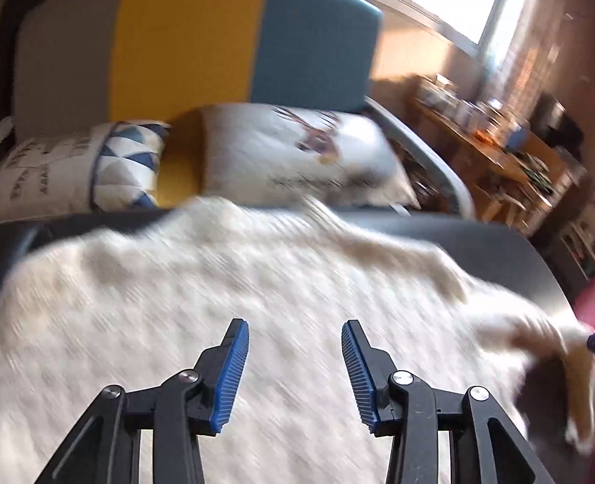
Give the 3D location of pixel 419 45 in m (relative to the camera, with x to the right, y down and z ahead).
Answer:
(0.544, -0.882, 0.863)

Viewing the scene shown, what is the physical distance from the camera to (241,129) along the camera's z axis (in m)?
0.53

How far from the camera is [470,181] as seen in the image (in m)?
0.85

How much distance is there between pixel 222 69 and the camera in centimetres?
55.4

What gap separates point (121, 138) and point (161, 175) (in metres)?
0.13

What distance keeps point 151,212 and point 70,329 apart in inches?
5.49

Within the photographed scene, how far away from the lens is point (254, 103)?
0.64 metres

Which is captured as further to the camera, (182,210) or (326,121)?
(326,121)

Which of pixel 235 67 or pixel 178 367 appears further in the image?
pixel 235 67

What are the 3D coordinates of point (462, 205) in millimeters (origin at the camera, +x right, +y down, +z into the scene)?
(353, -82, 492)

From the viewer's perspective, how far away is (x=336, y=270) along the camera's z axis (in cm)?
21.9

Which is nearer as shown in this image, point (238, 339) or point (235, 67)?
point (238, 339)

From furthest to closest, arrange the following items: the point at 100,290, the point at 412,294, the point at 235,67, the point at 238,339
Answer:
the point at 235,67, the point at 412,294, the point at 100,290, the point at 238,339

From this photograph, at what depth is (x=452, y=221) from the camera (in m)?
0.37

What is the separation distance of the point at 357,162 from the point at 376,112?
271mm

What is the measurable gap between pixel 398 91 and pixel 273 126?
81.3 centimetres

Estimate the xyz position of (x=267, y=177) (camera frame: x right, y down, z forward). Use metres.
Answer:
(-0.058, -0.126, 0.515)

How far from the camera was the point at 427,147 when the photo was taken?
0.60m

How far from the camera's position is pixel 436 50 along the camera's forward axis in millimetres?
885

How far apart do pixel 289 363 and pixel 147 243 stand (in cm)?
13.6

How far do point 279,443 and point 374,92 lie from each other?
1.22 metres

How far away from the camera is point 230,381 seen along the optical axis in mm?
79

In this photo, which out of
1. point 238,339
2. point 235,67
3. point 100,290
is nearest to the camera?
point 238,339
